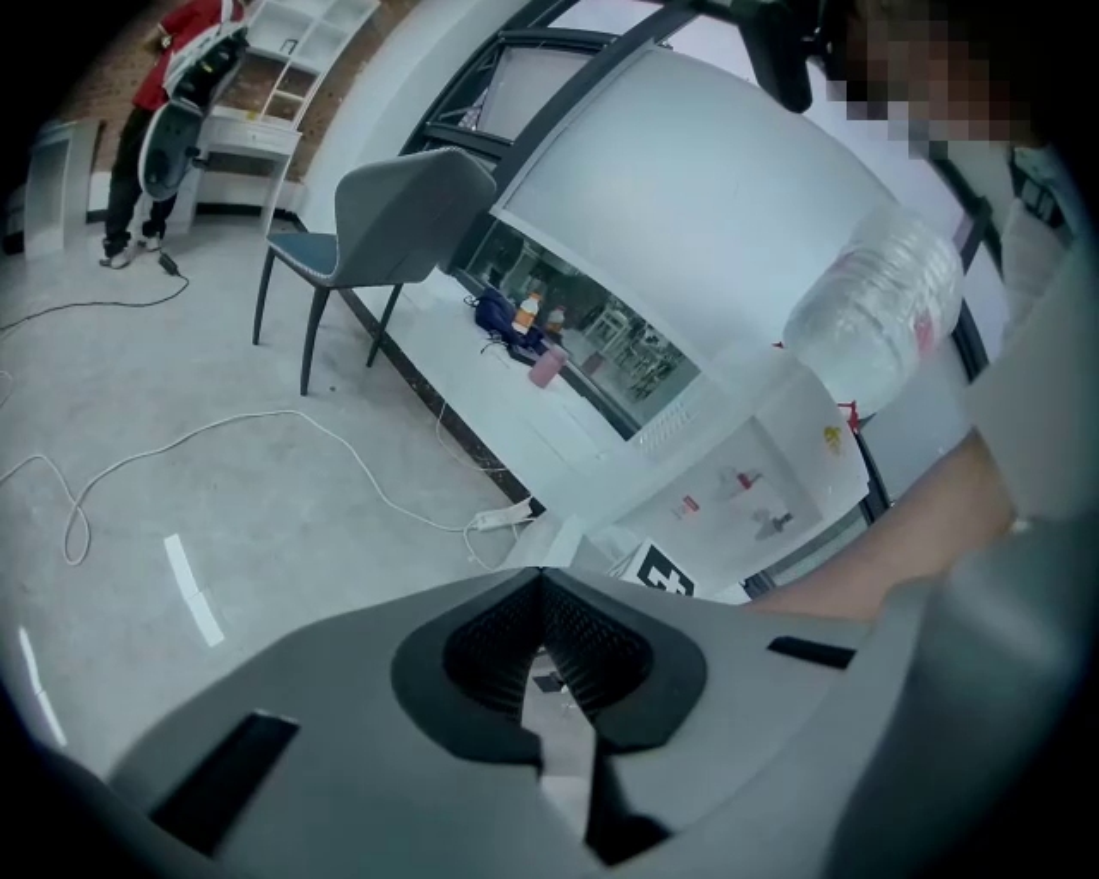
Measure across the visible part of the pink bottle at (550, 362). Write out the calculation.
Actual span ≈ 14.7 cm
Endpoints: (533, 382), (563, 349)
Span in the image = √((563 − 533)² + (382 − 349)²) = 45 px
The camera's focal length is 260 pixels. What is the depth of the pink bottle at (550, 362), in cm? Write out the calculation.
Depth = focal length × actual span ÷ span in the image = 260 × 14.7 ÷ 45 = 84.9 cm
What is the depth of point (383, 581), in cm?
53.2
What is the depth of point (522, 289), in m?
1.200
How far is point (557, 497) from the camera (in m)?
0.878
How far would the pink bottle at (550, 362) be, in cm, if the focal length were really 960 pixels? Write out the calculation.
Depth = focal length × actual span ÷ span in the image = 960 × 14.7 ÷ 45 = 313.6 cm
